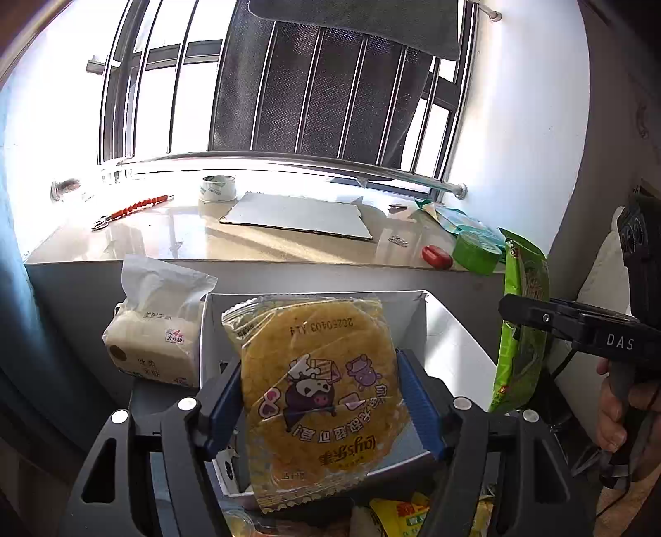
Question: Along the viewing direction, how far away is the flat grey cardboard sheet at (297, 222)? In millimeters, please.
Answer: 453 millimeters.

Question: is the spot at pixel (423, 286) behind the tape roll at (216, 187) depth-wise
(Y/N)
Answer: N

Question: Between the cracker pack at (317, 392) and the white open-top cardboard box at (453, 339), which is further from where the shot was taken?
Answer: It would be the white open-top cardboard box.

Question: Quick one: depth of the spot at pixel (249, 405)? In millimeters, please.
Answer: That's 82 millimeters.

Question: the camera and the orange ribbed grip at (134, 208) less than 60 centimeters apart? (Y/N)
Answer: Y

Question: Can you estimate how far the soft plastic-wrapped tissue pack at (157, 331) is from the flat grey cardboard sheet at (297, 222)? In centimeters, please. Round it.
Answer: Somewhere around 31 centimeters.

